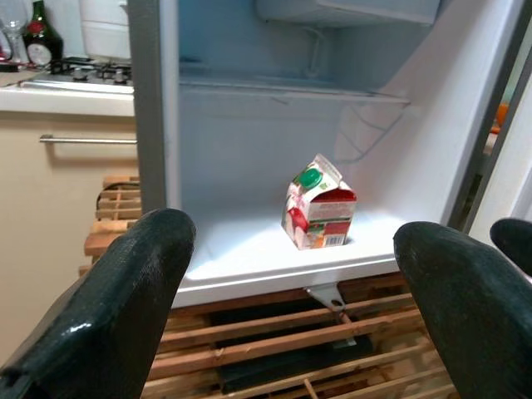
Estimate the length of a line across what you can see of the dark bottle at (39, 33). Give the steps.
Actual size ~ 8.1 cm
Edges: (24, 39), (52, 28)
Apparent size = sqrt((52 - 24)**2 + (39 - 28)**2) = 30 px
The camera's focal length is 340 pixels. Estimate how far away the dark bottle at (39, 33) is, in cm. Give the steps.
Distance from the camera = focal length * actual size / apparent size = 340 * 8.1 / 30 = 91.8 cm
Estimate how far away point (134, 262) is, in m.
0.068
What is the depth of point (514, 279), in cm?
6.4
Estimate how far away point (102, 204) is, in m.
0.599
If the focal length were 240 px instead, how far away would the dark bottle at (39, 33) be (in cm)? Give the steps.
Distance from the camera = focal length * actual size / apparent size = 240 * 8.1 / 30 = 64.8 cm
